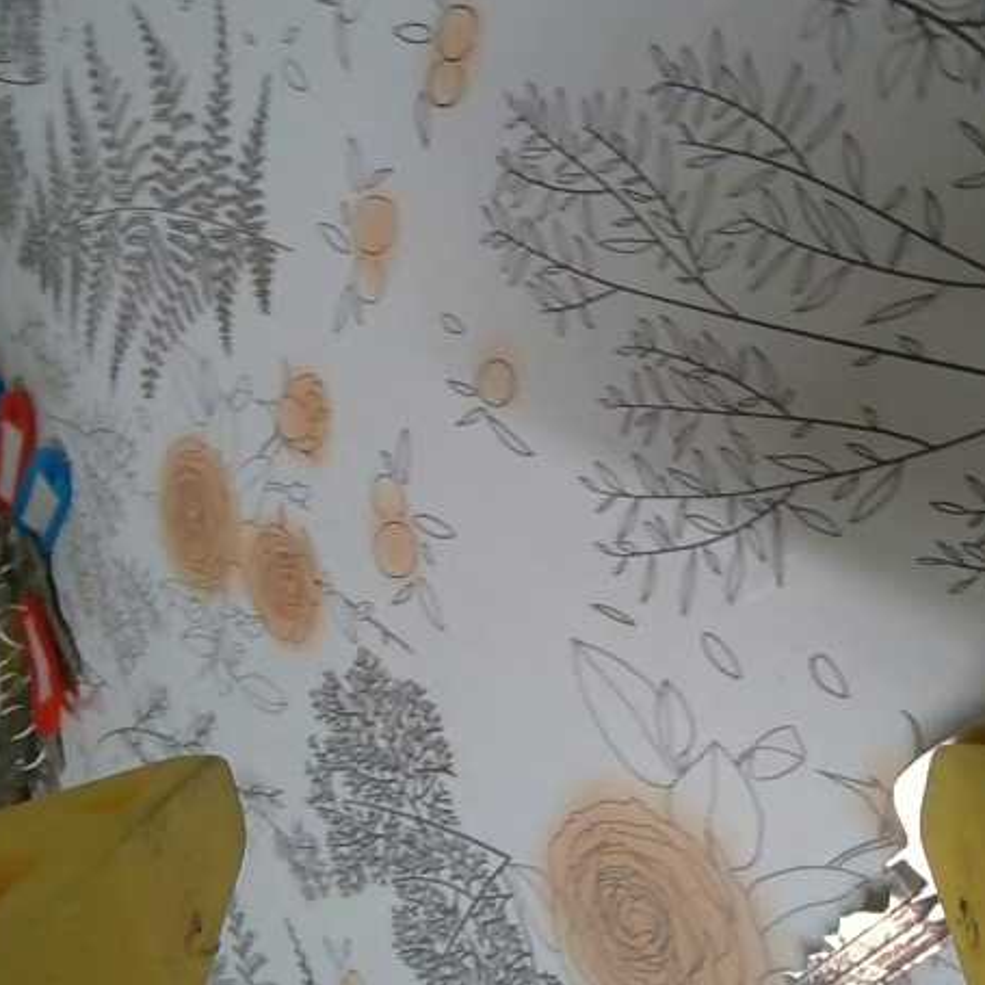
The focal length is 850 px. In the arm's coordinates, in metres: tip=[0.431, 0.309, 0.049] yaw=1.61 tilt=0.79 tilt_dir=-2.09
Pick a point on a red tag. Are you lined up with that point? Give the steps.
Red tag: at (14, 423)
Spot straight below the gripper: (730, 712)
Offset right in the image ≈ -0.277 m
Offset up in the image ≈ 0.044 m
Image right, in the arm's axes = (cos(yaw), sin(yaw)) = (cos(1.61), sin(1.61)) = (-0.039, 0.999)
Image up, in the arm's axes = (-sin(yaw), cos(yaw)) = (-0.999, -0.039)
Move = offset right × image right + offset up × image up = -0.277 × (-0.039, 0.999) + 0.044 × (-0.999, -0.039) = (-0.033, -0.278) m
Goal = tip + move = (0.431, 0.309) + (-0.033, -0.278) = (0.398, 0.031) m
Length of the move = √((-0.033)² + (-0.278)²) = 0.280 m
Lined up (within 0.02 m)? 0.280 ≥ 0.02, so no
